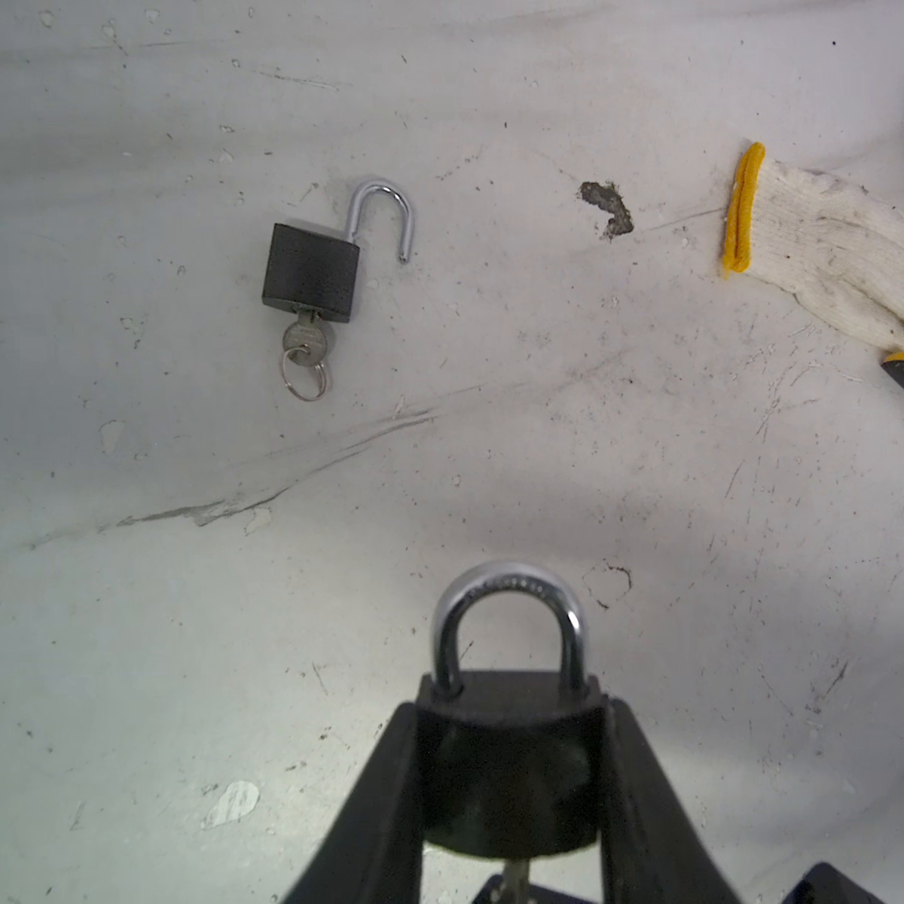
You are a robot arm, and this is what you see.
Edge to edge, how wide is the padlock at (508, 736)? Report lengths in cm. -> Just about 3.0cm.
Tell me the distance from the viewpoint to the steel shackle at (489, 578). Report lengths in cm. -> It's 8.3cm away.
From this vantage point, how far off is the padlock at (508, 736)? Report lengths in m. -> The padlock at (508, 736) sits about 0.080m away.
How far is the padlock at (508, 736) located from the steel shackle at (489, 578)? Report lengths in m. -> approx 0.023m
